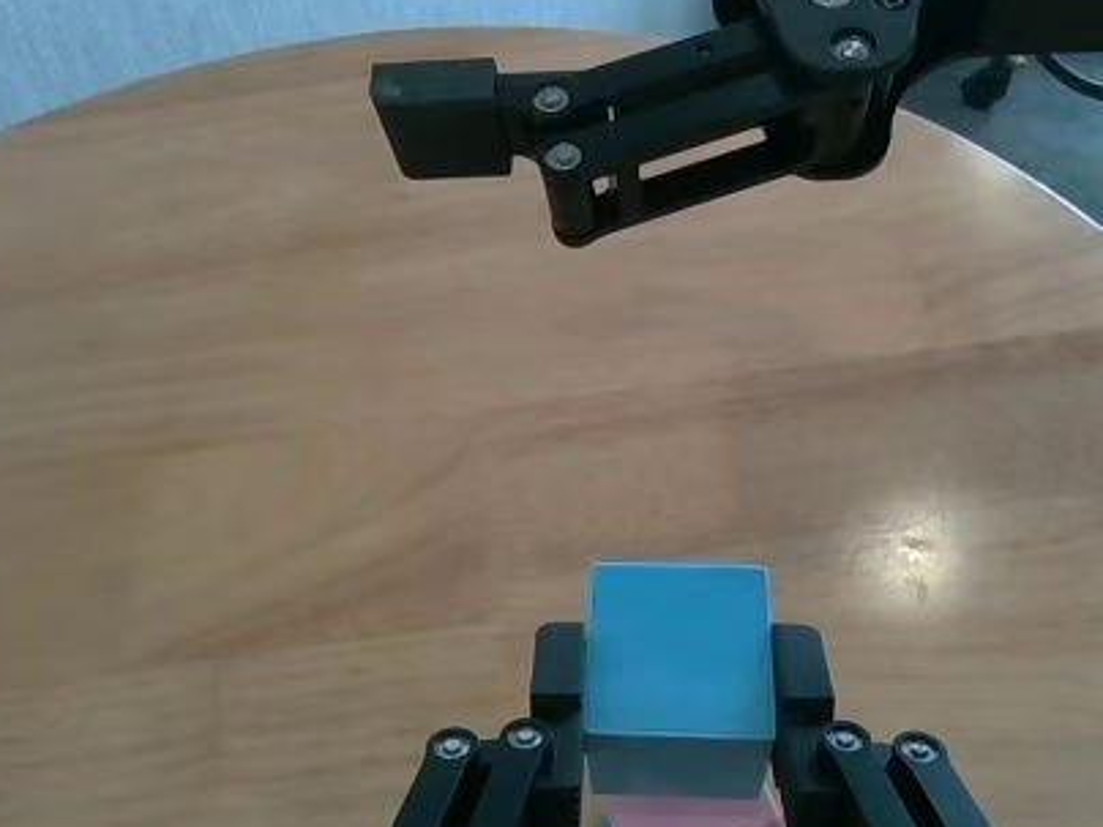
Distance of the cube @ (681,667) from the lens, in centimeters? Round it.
That's 16 centimeters.
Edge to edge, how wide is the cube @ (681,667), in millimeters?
I'd say 28 millimeters.
